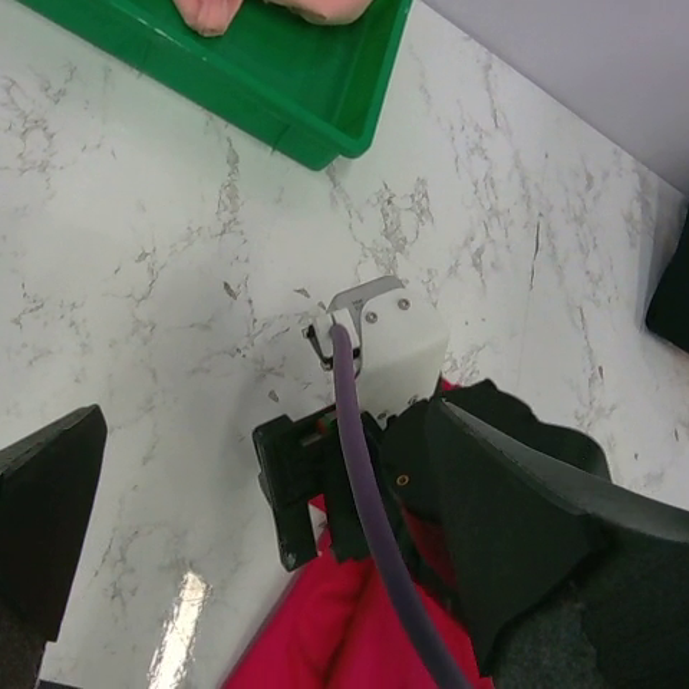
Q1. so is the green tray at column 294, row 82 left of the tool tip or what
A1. No

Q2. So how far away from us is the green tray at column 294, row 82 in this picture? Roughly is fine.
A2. Roughly 51 cm

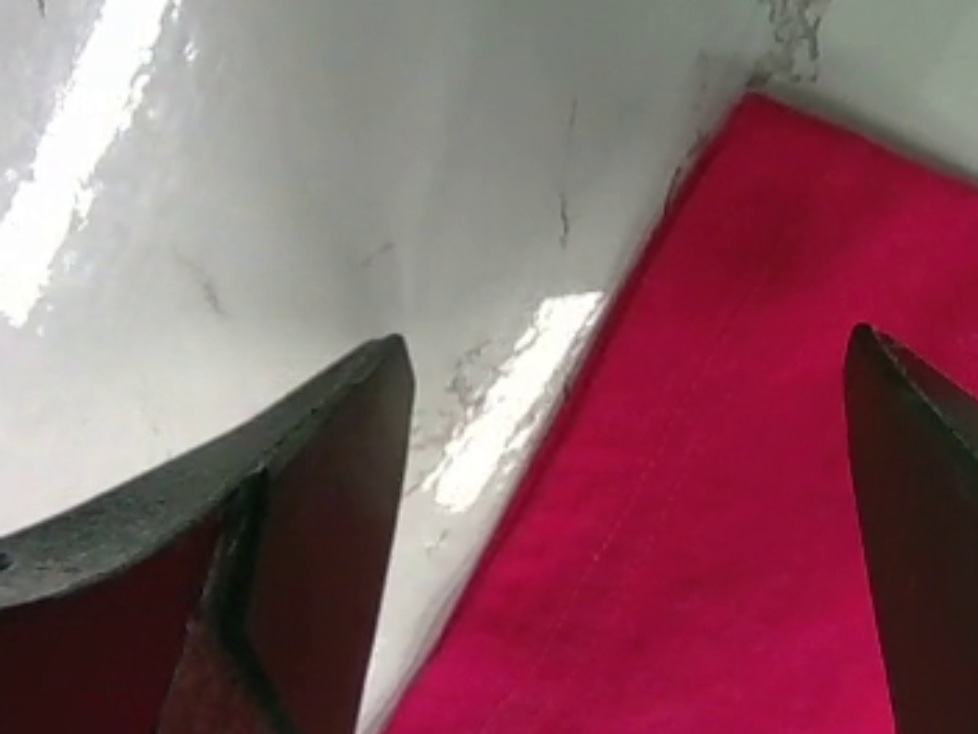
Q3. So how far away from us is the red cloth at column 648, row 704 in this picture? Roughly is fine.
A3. Roughly 19 cm

